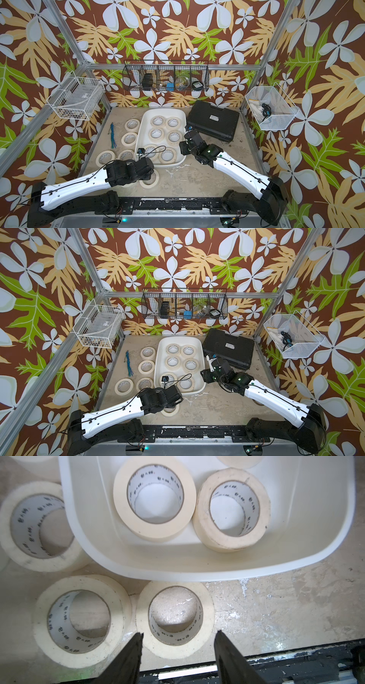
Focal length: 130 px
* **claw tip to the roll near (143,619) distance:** 4 inches
